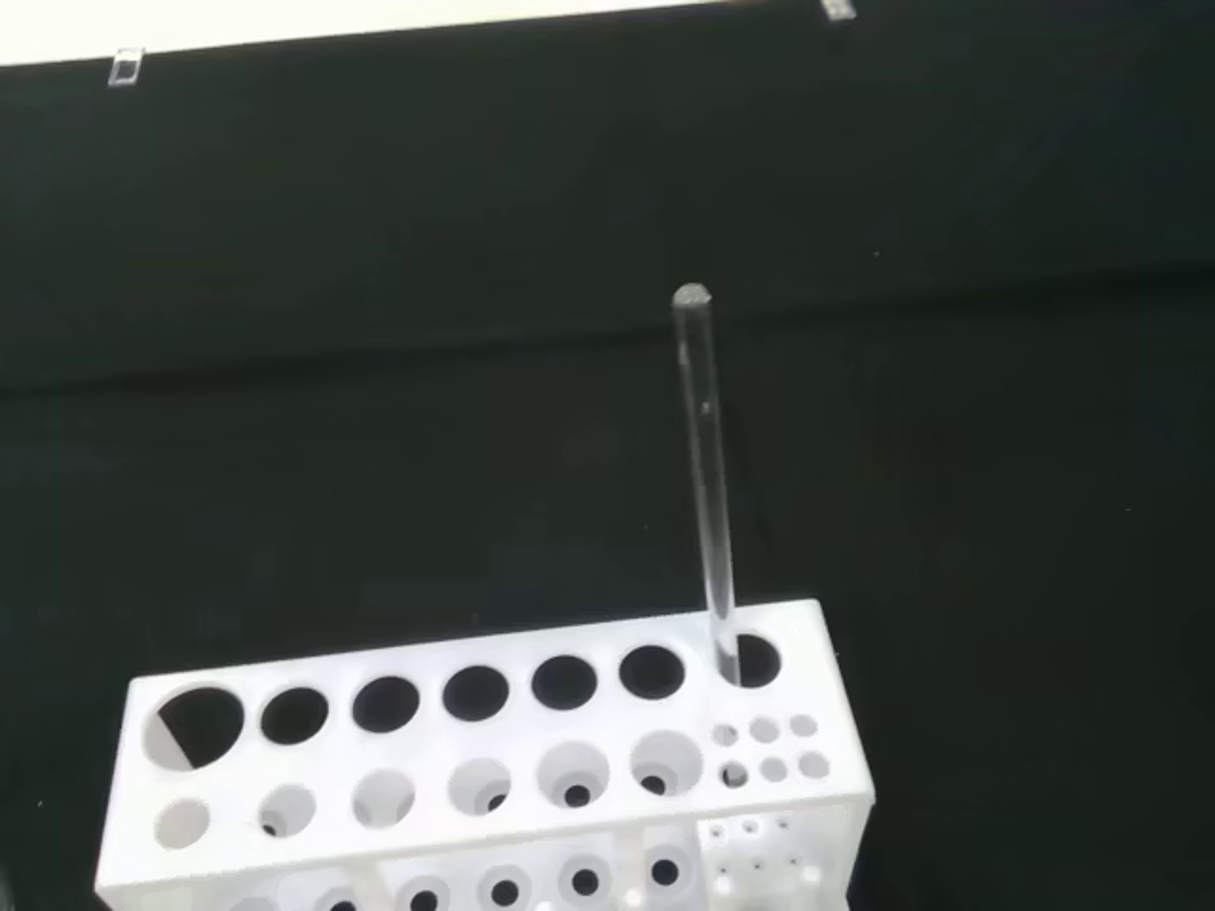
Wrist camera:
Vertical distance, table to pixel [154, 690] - 8cm
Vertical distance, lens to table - 41cm
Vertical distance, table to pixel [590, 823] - 9cm
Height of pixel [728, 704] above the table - 8cm
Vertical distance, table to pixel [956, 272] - 0cm
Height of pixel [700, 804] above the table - 8cm
